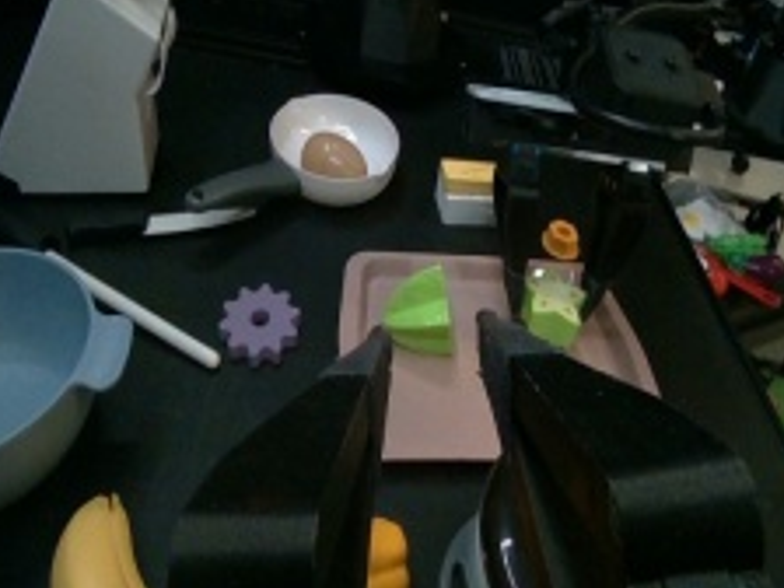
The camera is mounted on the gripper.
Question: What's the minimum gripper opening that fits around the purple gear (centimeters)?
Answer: around 5.2 centimeters

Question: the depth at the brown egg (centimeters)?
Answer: around 46.7 centimeters

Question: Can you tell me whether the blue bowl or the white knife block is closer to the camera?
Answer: the blue bowl

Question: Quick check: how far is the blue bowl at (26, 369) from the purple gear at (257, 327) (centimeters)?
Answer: around 13.1 centimeters

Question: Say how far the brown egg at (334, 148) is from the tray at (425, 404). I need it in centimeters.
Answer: around 19.4 centimeters

